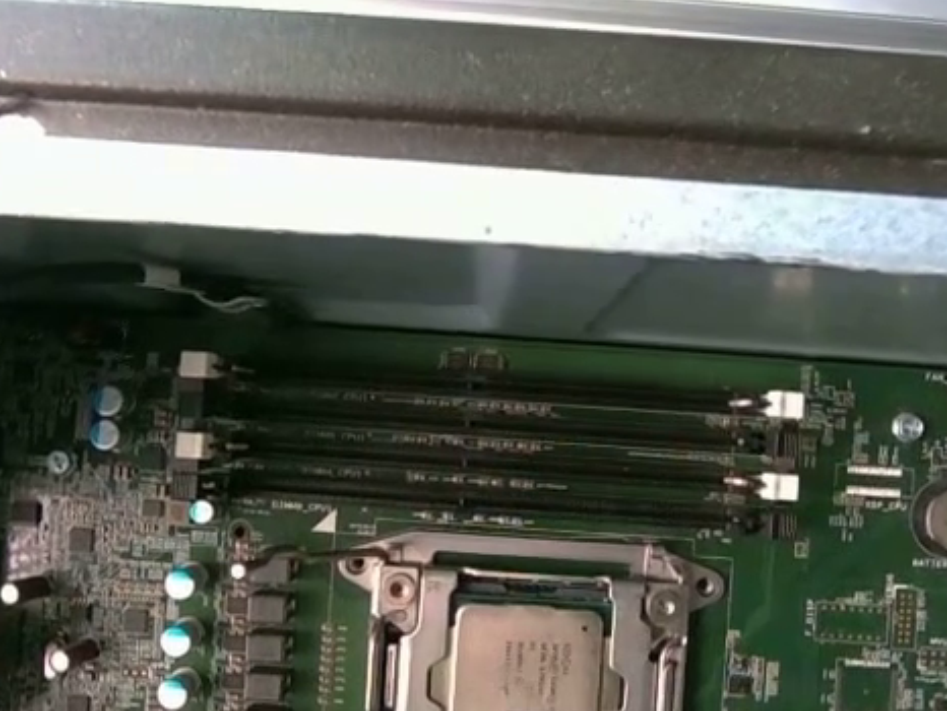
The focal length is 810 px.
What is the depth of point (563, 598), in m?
0.212
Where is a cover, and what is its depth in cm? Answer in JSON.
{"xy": [663, 669], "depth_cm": 20.9}
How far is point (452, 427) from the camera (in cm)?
21.5
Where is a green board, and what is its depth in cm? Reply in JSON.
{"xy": [856, 626], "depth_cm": 21.6}
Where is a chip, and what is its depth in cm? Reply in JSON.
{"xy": [521, 677], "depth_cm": 20.8}
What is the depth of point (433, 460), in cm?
21.5
